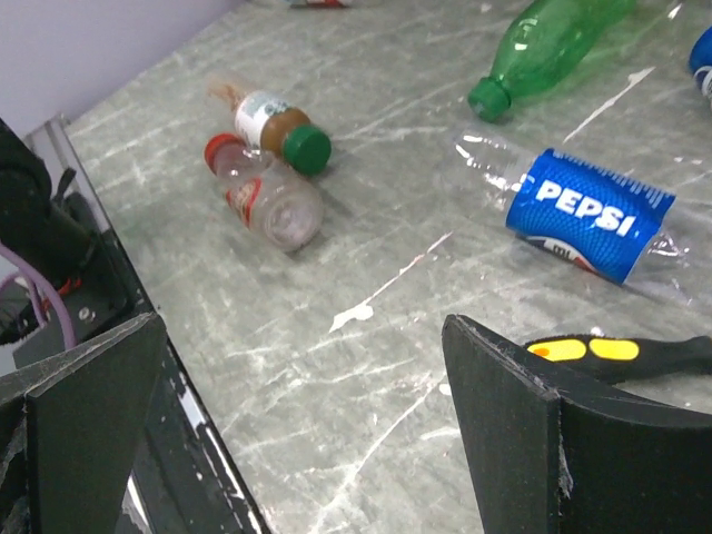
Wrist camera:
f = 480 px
Input: How far apart, point to point, are the surface at (561, 496) and the surface at (318, 401)?
[A] 53.3cm [B] 24.8cm
Output: B
Input: Estimate how far from the lens the surface at (160, 270) is.
[A] 185.0cm [B] 88.1cm [C] 41.9cm
Output: C
Input: How far do you reckon the surface at (466, 89) is from the surface at (160, 270)?
[A] 19.4cm [B] 31.8cm [C] 85.6cm [D] 52.2cm
Output: B
Input: If I drew a straight line from the surface at (397, 198) to the surface at (139, 363), how long would it be?
[A] 13.6cm [B] 6.3cm [C] 62.2cm [D] 29.1cm
Output: D
Input: Could you estimate how far the surface at (434, 129) is from the camera?
[A] 253.3cm [B] 139.4cm [C] 76.7cm [D] 42.2cm
Output: D
